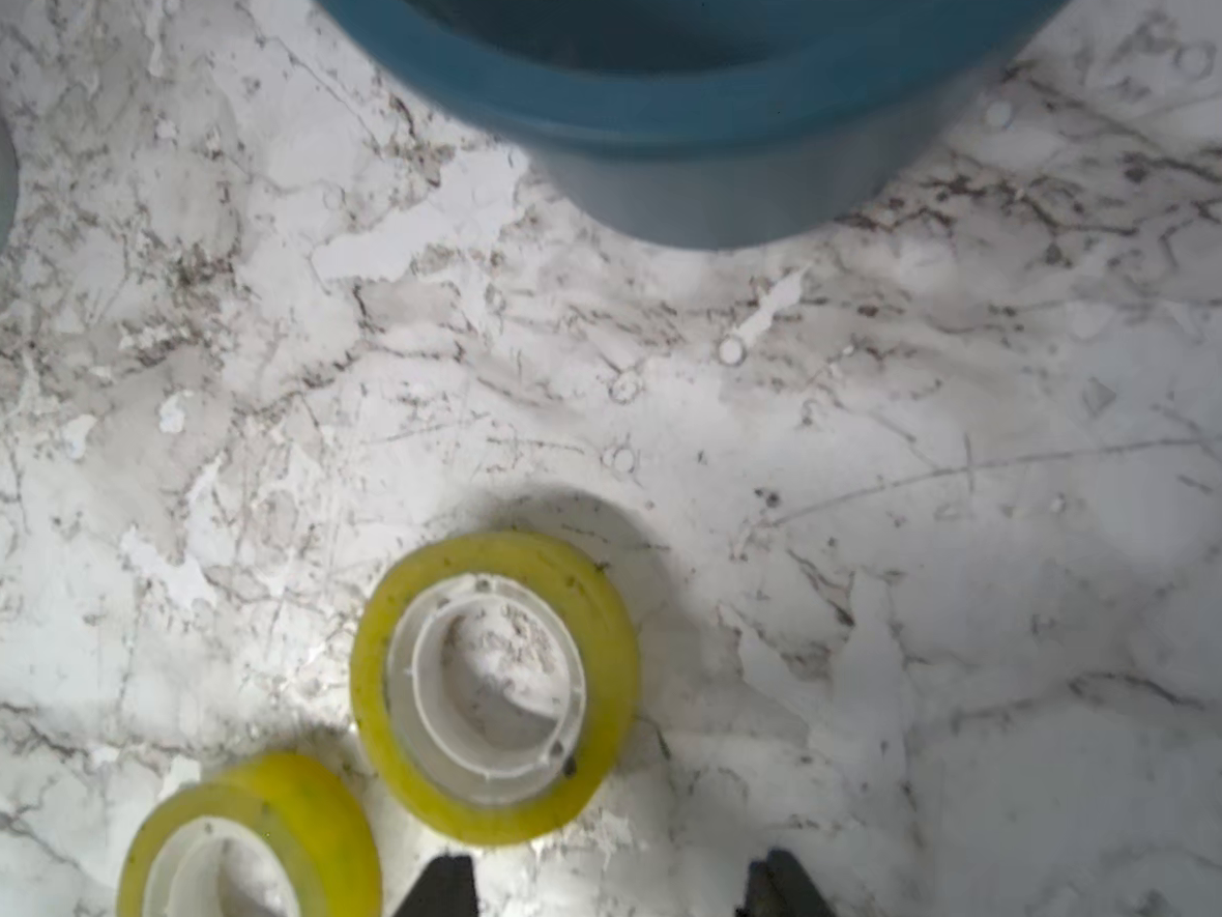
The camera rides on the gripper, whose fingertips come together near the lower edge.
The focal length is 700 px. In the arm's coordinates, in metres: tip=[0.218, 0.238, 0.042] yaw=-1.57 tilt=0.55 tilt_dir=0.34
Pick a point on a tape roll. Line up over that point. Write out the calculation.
Tape roll: pixel (493, 775)
Where the gripper would land: (653, 816)
Error right in the picture: about -0.027 m
Error up in the picture: about 0.008 m
Picture right, in the arm's axes = (cos(yaw), sin(yaw)) = (cos(-1.57), sin(-1.57)) = (0.001, -1.000)
Picture up, in the arm's axes = (-sin(yaw), cos(yaw)) = (1.000, 0.001)
Move = error right * picture right + error up * picture up = -0.027 * (0.001, -1.000) + 0.008 * (1.000, 0.001) = (0.008, 0.027) m
New position = tip + move = (0.218, 0.238) + (0.008, 0.027) = (0.226, 0.265) m
Length of the move = sqrt(0.008^2 + 0.027^2) = 0.028 m
Already lined up (within 0.02 m)? 0.028 >= 0.02, so no
